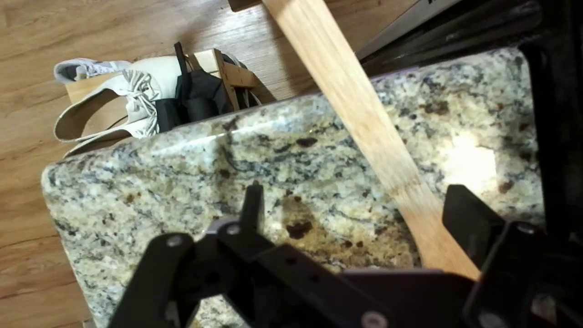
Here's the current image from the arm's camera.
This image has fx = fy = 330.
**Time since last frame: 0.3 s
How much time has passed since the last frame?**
0.3 seconds have passed since the last frame.

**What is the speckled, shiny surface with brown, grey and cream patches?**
It is a stone countertop that looks like granite.

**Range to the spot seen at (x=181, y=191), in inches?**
Looks like 7.5 inches.

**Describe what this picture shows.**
A black gripper is held over a speckled stone countertop with a long wooden utensil lying across it, and shoes can be seen near the wooden floor below.

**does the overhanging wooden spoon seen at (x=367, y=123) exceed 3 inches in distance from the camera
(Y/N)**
Y

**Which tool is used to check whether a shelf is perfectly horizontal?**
A spirit level

